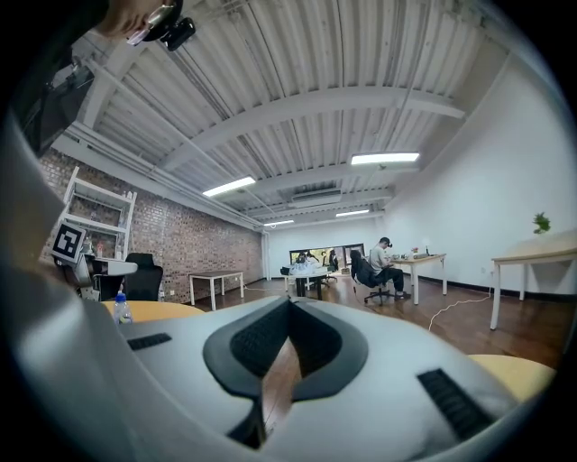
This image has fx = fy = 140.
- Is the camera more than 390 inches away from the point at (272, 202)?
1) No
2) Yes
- 1
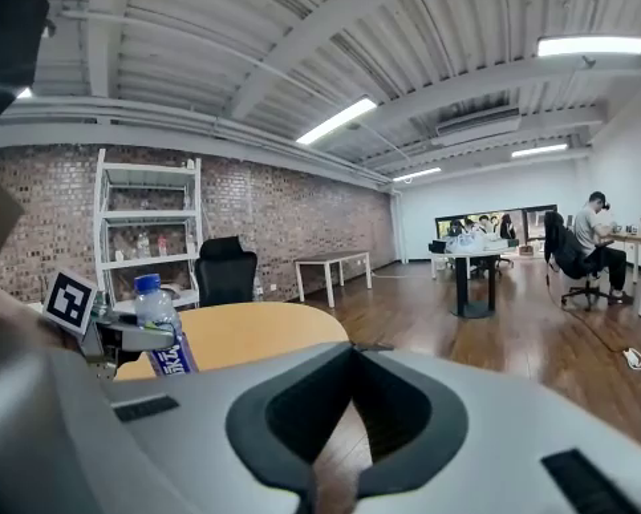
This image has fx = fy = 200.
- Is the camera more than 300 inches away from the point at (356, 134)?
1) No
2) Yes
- 1
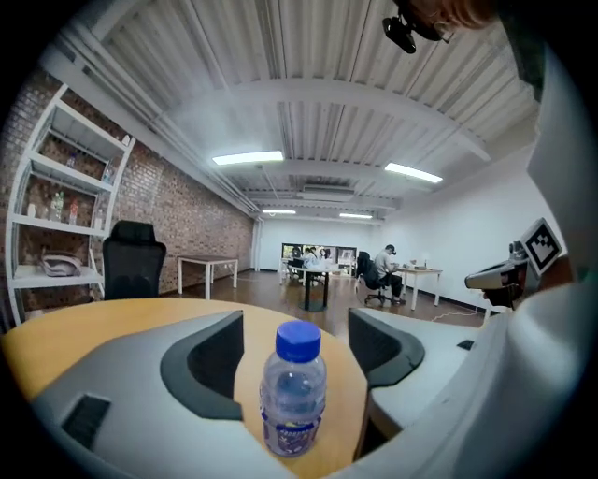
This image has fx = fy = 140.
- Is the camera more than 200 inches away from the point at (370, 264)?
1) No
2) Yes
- 1
